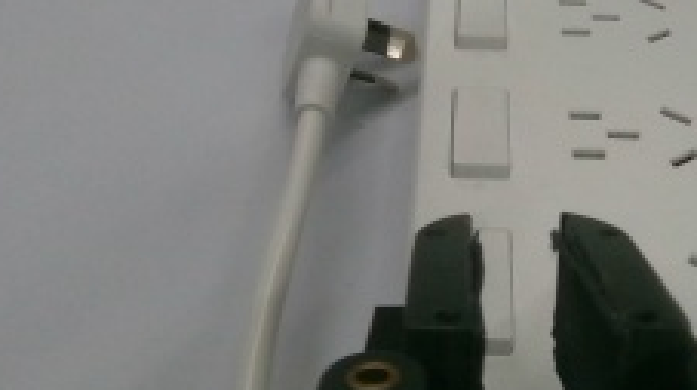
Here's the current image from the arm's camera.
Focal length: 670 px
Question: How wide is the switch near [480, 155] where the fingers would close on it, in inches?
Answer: About 0.5 inches

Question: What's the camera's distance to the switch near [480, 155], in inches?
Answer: About 6.3 inches

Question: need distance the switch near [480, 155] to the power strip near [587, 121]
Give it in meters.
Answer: About 0.031 meters

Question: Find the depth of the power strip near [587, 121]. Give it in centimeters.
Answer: About 16.9 centimeters

